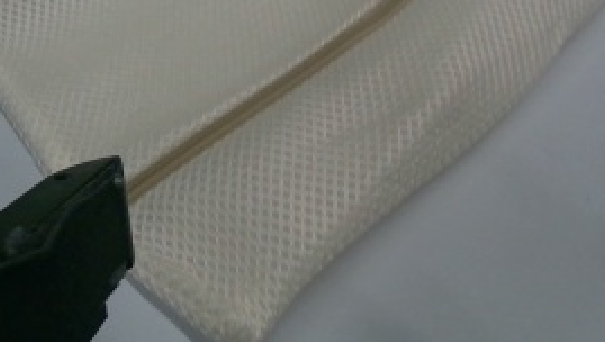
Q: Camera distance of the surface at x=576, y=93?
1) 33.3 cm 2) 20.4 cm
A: 2
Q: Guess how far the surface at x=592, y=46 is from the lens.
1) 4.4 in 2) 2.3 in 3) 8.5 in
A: 3
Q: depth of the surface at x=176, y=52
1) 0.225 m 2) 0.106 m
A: 1
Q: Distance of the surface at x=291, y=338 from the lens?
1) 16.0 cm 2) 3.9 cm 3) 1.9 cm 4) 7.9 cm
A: 1
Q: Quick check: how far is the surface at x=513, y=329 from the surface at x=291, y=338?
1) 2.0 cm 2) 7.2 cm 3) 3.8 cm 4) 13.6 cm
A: 2
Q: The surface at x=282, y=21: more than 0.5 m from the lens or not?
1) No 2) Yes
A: 1
